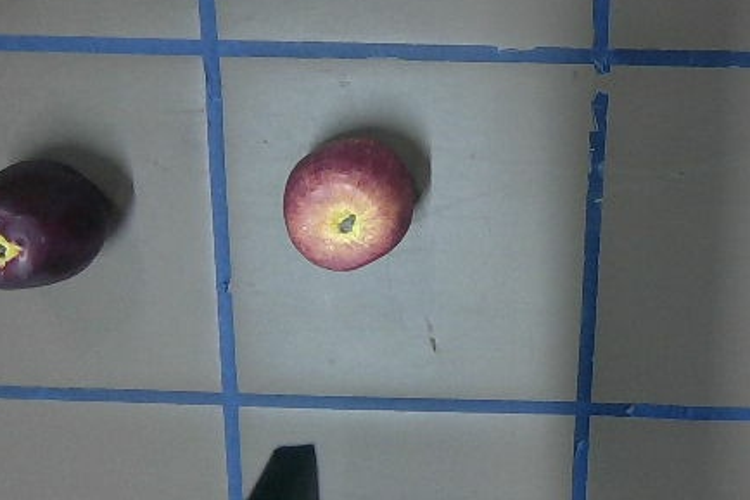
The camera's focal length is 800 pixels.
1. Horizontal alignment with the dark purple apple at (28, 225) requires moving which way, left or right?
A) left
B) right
A
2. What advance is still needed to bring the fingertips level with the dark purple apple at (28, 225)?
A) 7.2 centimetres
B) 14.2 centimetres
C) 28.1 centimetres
C
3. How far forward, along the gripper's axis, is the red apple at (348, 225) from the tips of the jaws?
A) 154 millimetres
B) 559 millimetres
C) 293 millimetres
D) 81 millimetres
C
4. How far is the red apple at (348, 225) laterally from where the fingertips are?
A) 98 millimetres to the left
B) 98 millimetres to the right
A
